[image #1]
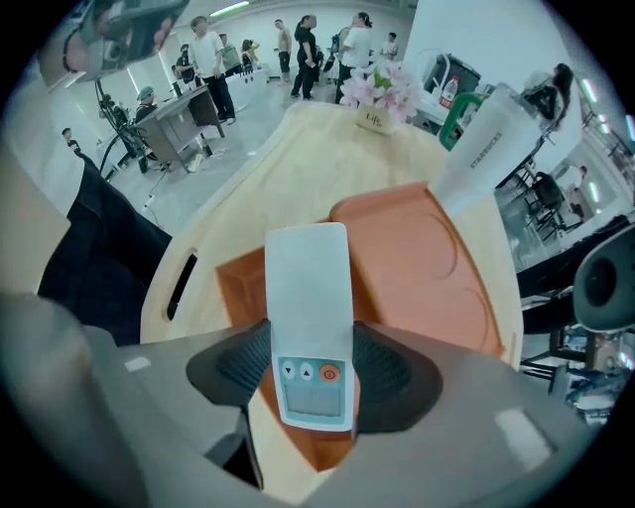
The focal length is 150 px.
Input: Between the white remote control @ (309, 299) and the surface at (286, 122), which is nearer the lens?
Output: The white remote control @ (309, 299).
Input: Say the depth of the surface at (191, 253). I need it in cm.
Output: 21.3 centimeters.
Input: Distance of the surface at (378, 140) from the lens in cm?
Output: 32.8 centimeters.
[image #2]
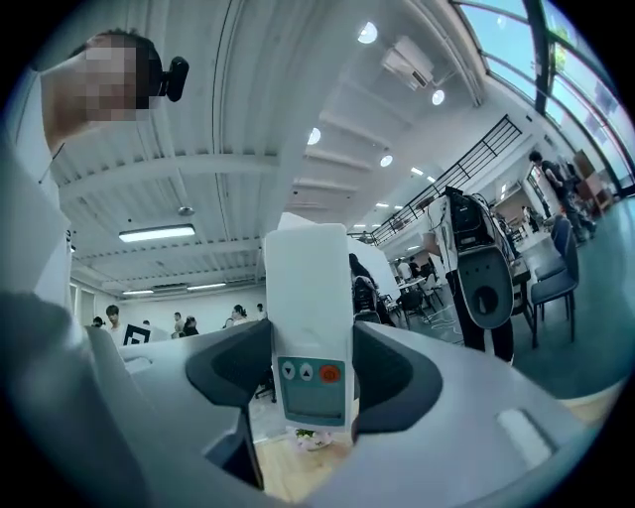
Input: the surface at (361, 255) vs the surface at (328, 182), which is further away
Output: The surface at (328, 182).
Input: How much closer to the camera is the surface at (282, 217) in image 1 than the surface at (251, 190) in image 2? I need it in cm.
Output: 156.7 centimeters.
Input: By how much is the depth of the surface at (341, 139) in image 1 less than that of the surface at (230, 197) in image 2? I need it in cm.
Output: 147.8 centimeters.
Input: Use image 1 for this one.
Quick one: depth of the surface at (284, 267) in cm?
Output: 10.3 centimeters.
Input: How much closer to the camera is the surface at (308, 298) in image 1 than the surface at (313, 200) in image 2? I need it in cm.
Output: 741.2 centimeters.
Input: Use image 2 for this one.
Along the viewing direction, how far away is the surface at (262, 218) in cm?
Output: 231.8 centimeters.
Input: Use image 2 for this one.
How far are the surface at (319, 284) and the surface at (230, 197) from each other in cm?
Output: 217.5 centimeters.
